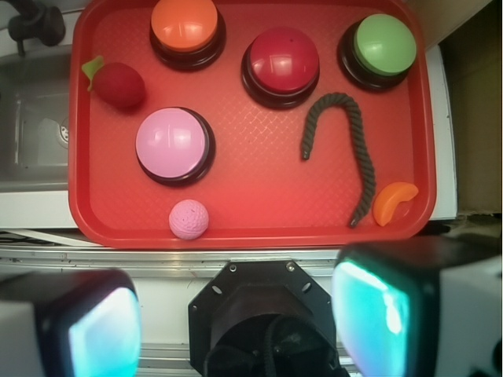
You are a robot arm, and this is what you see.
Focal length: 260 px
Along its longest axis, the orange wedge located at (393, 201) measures 5.8cm.
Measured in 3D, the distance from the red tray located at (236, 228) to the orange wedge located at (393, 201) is 18.0cm.
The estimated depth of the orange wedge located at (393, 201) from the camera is 28.8cm.
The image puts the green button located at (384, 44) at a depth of 26.7cm.
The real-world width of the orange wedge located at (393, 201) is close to 2.5cm.
